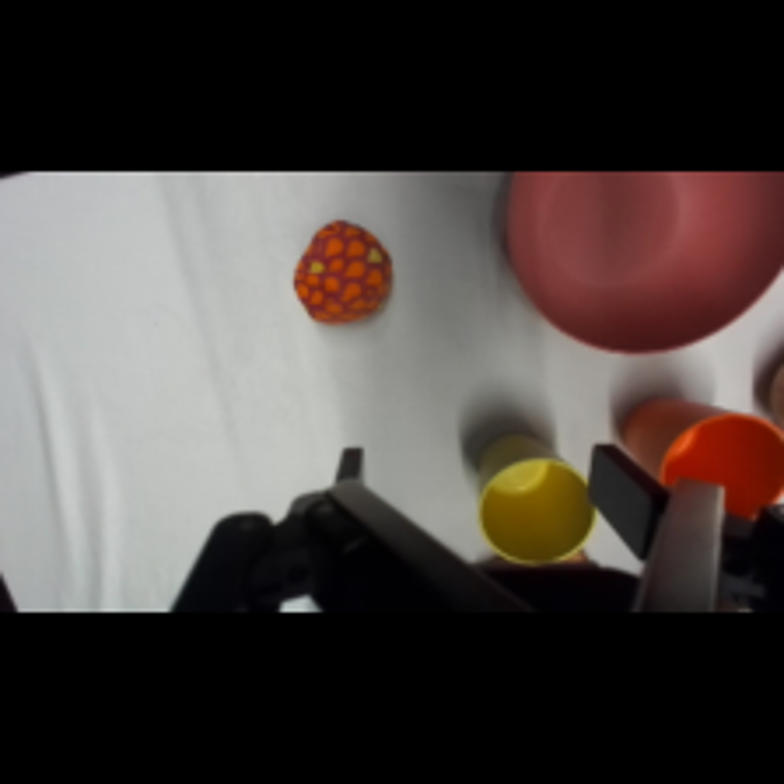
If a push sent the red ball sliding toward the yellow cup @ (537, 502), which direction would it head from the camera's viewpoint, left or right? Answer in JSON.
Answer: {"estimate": "right"}
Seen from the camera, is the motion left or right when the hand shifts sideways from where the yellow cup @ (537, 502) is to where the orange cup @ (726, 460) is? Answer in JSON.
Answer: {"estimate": "right"}
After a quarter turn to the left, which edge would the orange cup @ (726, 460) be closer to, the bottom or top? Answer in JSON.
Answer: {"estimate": "top"}
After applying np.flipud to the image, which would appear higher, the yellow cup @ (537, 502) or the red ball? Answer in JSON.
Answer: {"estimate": "the yellow cup"}
